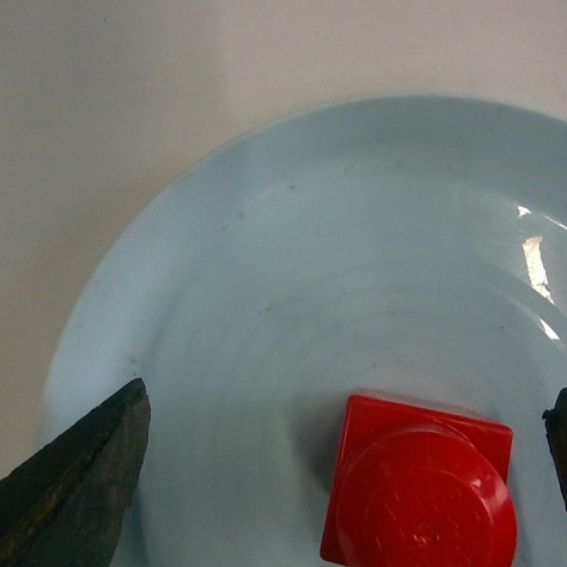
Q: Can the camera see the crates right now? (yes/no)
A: no
Q: Does the photo show a red block? (yes/no)
A: yes
Q: At which pixel can you see a blue plate, and how far away, in centimeters?
A: (273, 292), 13.1 cm
